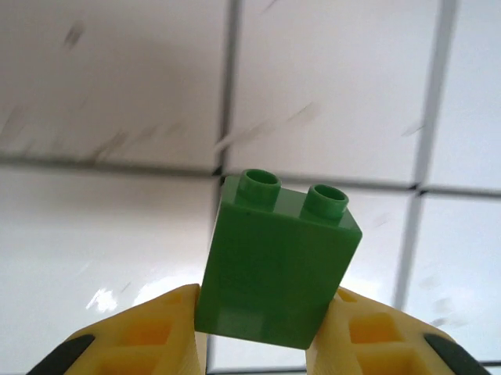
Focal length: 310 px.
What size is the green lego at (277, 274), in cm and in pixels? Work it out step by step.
Real size ≈ 3.8 cm
Edge pixels: (263, 342), (296, 191)
Size in pixels = √((296 - 263)² + (342 - 191)²) = 155 px
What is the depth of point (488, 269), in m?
0.17
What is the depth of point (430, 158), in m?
0.15
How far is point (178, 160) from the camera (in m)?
0.14
